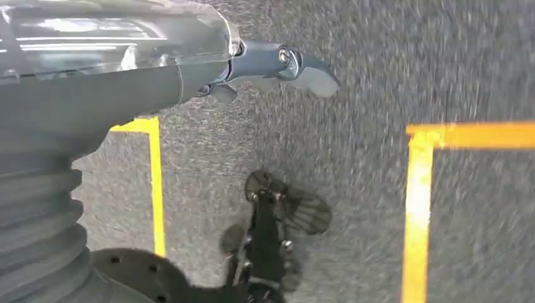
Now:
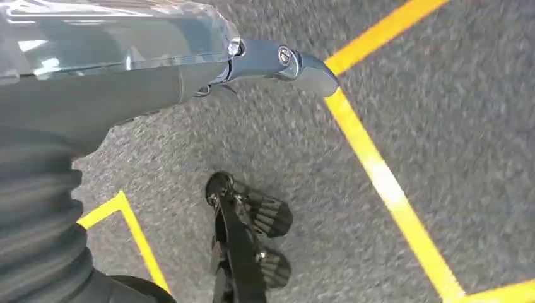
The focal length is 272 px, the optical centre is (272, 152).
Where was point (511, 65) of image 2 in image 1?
out of view
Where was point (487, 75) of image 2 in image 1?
out of view
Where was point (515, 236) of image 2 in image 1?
out of view
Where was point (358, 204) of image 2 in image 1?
[390, 196]
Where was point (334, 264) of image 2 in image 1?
[360, 260]
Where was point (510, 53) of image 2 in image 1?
out of view
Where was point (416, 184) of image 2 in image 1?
[458, 175]
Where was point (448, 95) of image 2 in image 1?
[502, 75]
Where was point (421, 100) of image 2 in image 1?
[469, 81]
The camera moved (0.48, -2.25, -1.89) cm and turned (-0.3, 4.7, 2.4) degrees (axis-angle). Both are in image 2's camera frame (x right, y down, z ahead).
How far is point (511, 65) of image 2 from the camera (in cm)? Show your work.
Match in image 1: out of view, so can't triangulate
Depth by eye ≈ 28.2 cm
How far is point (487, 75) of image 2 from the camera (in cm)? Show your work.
Match in image 1: out of view, so can't triangulate
Depth by eye ≈ 28.9 cm
